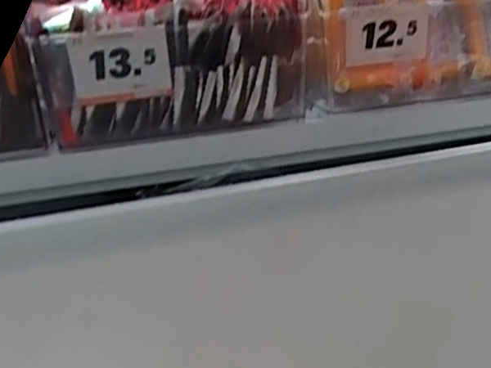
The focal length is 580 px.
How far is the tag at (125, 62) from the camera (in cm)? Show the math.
Opposite edges: (71, 72), (169, 59)
Real size: about 8.6 cm
Size in the image = sqrt((169 - 71)^2 + (72 - 59)^2) = 99 px
Distance from the camera = focal length * real size / size in the image = 580 * 8.6 / 99 = 50.4 cm
